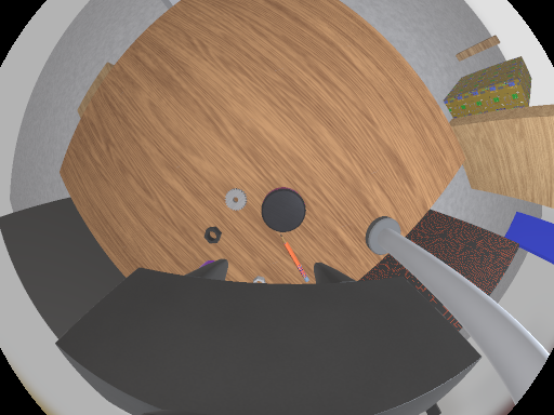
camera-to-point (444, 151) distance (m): 0.362
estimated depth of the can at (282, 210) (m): 0.359
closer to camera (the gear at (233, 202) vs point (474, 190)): gear at (233, 202)
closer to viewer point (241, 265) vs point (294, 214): point (294, 214)
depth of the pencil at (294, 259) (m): 0.407
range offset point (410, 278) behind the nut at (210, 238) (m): 0.218
